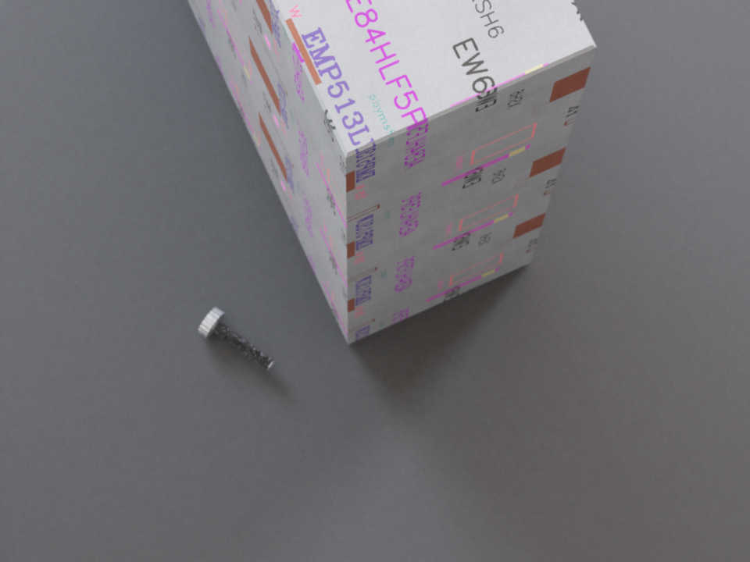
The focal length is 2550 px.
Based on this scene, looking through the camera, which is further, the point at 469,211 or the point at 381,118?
the point at 469,211

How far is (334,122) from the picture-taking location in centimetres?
57.5

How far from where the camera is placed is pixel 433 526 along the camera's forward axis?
30.70 inches

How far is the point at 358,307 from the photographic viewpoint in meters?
0.742

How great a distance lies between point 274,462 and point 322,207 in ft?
0.429

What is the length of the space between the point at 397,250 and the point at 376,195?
0.238 feet

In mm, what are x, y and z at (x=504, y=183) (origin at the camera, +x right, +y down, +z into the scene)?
(34, -26, 672)

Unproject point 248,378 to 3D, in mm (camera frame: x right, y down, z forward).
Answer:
(-39, 30, 789)

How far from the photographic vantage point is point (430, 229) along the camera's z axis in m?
0.686

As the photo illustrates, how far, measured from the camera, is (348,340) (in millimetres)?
785

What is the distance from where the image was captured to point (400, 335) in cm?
79.3

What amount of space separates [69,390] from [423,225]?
162 mm

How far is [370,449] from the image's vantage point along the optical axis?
2.575 feet

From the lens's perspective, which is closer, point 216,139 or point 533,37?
point 533,37

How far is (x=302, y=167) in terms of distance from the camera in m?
0.683

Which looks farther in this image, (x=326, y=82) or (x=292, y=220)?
(x=292, y=220)
